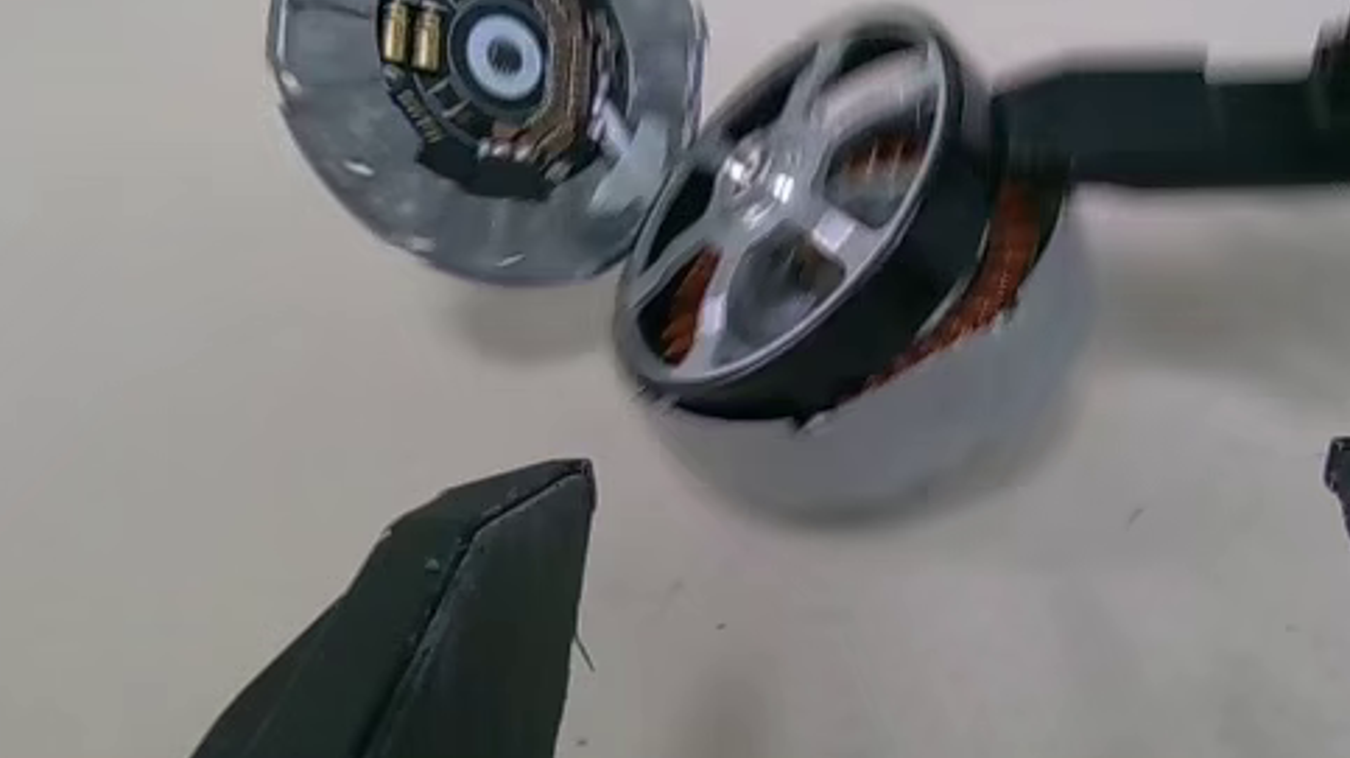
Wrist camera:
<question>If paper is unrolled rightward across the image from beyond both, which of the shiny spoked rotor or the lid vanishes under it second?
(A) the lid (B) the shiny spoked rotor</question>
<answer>B</answer>
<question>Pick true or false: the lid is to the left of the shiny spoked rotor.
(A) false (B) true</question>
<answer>B</answer>
